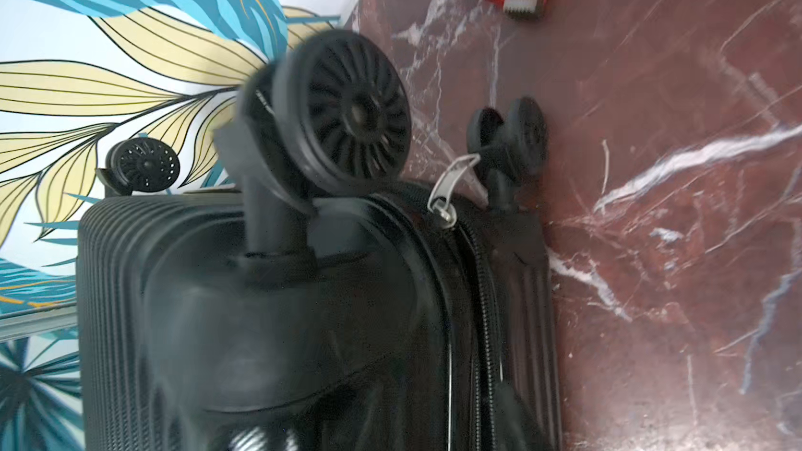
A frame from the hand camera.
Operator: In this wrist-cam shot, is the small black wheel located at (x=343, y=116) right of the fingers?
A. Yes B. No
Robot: B.
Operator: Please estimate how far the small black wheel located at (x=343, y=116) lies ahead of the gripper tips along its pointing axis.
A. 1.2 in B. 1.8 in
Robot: B.
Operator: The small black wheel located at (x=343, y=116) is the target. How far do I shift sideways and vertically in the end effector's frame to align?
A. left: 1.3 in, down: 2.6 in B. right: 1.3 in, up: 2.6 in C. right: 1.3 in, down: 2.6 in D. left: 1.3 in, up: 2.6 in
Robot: D.
